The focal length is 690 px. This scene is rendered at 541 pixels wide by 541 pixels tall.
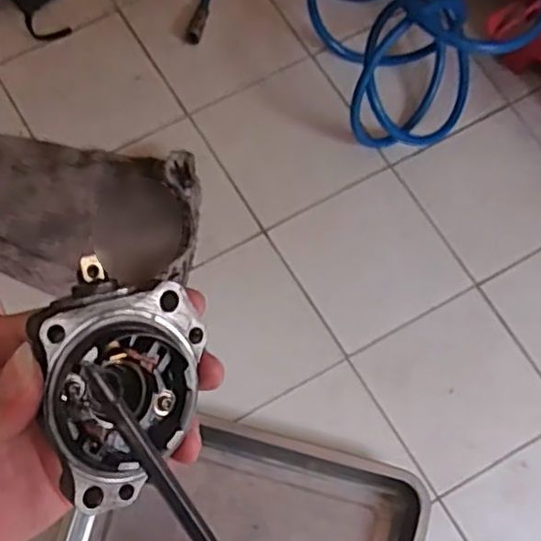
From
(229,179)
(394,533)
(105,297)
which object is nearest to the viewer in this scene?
(105,297)

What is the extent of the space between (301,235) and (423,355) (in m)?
0.217

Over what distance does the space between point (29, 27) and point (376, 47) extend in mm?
473

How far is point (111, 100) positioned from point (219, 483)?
537 mm

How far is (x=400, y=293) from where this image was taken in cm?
91.1

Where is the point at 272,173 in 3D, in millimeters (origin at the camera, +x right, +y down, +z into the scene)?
(-1, -123, 964)

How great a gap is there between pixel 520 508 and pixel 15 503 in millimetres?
712

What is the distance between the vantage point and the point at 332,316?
2.900 ft

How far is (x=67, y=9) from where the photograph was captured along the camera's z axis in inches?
40.14

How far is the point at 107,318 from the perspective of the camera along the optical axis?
0.218m

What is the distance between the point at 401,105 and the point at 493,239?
225 mm

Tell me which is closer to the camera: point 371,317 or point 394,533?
point 394,533

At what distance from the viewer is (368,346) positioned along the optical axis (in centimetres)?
87.3

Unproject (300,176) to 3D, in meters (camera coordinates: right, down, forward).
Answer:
(0.035, -0.117, 0.965)

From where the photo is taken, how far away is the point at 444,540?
76.9cm

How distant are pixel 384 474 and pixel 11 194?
58.3 centimetres

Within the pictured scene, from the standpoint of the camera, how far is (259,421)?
0.813 m

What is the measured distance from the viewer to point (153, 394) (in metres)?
0.234

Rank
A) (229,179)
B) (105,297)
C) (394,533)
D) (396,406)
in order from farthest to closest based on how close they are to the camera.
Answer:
(229,179)
(396,406)
(394,533)
(105,297)

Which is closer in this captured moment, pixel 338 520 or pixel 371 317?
pixel 338 520

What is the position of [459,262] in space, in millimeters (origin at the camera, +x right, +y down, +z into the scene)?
(238, -3, 945)

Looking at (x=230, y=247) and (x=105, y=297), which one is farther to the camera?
(x=230, y=247)

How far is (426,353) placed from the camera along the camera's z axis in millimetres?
884
